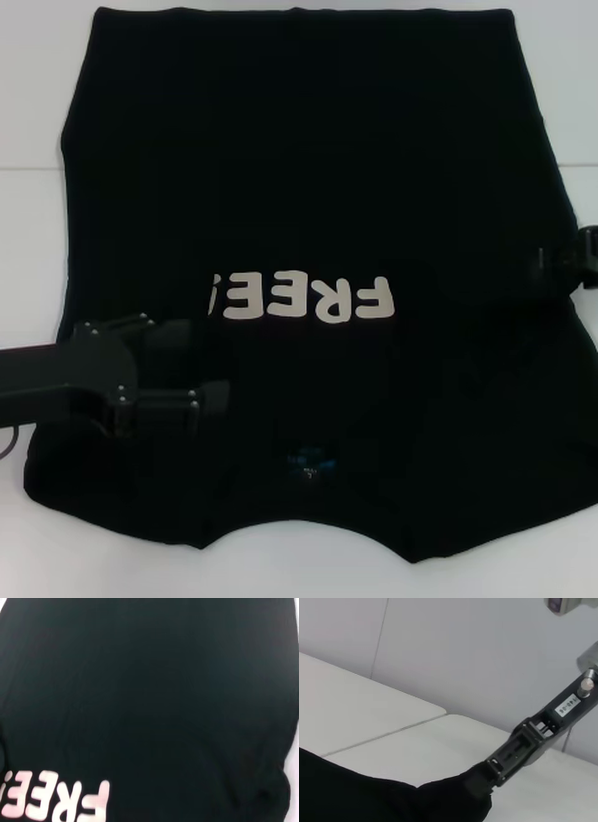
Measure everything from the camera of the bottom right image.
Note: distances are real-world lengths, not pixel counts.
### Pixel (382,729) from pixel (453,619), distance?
Estimated: 25.1 cm.

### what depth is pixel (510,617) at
It's roughly 85.5 cm from the lens.

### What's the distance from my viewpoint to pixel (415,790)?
About 54.4 cm from the camera.

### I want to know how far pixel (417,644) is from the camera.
I'd estimate 91.3 cm.

